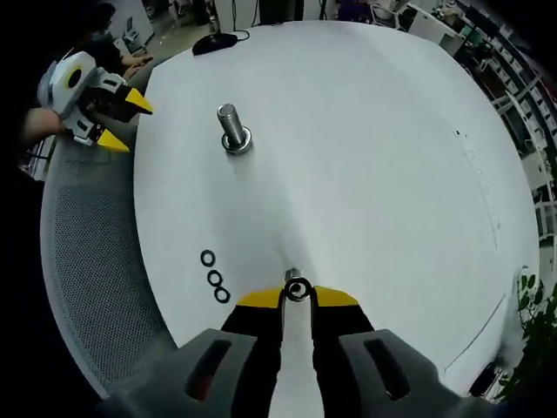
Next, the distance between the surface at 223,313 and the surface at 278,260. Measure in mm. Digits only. 90
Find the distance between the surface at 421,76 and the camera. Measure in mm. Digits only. 277
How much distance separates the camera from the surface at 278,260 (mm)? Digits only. 187
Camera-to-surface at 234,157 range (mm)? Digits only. 215
